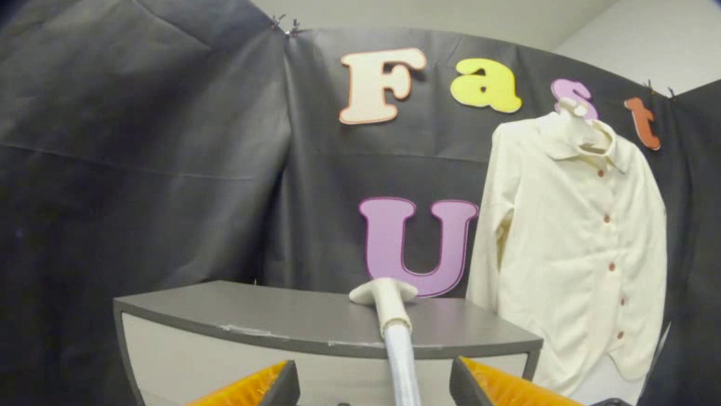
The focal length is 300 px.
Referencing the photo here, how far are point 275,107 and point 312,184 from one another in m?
0.282

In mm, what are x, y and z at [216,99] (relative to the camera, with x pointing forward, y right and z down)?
(651, -353, -300)

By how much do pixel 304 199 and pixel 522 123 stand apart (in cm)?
57.6

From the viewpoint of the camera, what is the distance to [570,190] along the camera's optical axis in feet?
1.484

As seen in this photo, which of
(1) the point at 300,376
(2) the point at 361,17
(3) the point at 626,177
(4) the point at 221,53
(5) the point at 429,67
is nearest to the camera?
(1) the point at 300,376

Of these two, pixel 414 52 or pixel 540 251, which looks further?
pixel 414 52

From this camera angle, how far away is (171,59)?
0.499 m

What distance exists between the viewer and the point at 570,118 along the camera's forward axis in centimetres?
51.8

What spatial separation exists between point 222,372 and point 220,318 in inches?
3.07

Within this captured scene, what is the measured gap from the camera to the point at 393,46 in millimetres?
941

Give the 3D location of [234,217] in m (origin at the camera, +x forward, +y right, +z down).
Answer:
(0.644, -0.282, 0.031)

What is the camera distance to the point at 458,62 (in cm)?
91.1

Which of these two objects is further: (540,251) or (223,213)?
(223,213)

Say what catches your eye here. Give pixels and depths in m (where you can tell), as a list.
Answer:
- shirt (577,242): 0.421 m
- steamer (386,298)
- cabinet (242,317): 0.335 m

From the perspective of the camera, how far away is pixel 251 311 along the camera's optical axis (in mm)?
371

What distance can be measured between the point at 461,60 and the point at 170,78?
0.885m

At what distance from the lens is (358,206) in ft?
2.750

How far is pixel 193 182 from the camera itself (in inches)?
22.97
